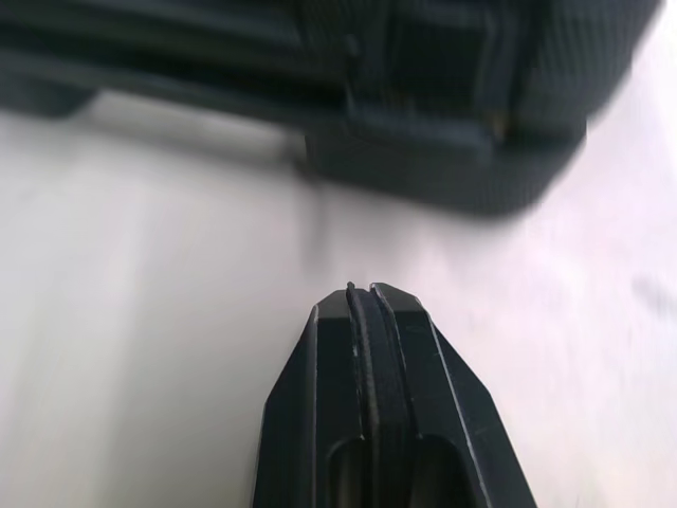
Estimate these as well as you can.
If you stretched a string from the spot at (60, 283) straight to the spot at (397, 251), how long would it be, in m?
0.086 metres
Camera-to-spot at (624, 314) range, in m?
0.100 metres
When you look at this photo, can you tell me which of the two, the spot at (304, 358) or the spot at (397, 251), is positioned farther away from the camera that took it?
the spot at (397, 251)
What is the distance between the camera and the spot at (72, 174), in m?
0.122 metres
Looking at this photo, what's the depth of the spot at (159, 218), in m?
0.113 metres
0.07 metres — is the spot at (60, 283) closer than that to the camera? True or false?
false
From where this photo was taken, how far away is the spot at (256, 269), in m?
0.106 metres
